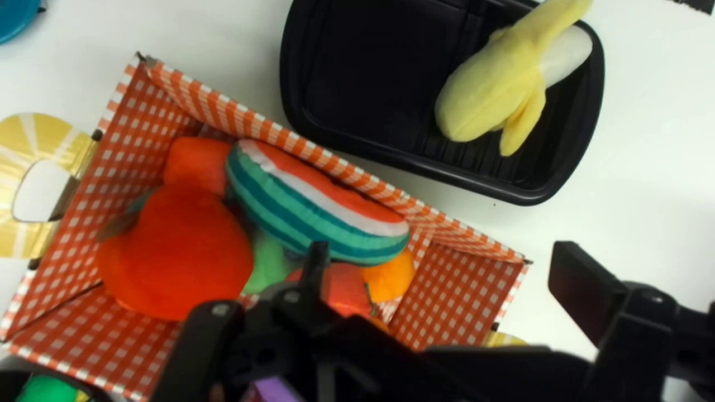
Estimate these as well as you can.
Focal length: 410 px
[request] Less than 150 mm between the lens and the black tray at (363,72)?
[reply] No.
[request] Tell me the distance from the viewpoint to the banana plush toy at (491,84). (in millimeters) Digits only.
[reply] 287
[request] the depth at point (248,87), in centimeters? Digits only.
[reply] 32
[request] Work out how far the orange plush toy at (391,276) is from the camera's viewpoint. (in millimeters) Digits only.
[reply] 308
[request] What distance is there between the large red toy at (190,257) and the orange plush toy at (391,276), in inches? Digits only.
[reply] 6
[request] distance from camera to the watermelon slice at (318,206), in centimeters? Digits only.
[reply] 24
